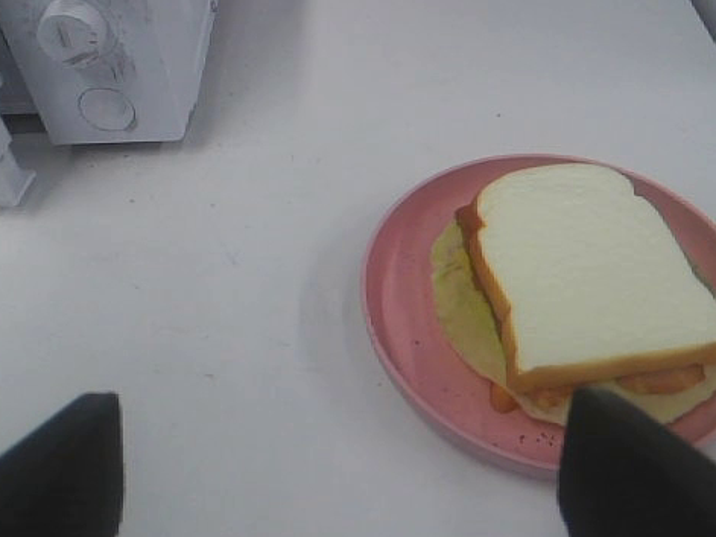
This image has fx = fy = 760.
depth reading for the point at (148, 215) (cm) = 50
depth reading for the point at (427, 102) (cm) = 57
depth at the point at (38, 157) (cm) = 54
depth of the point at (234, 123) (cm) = 56
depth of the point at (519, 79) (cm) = 58
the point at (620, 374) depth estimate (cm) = 37
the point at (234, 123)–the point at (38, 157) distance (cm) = 14
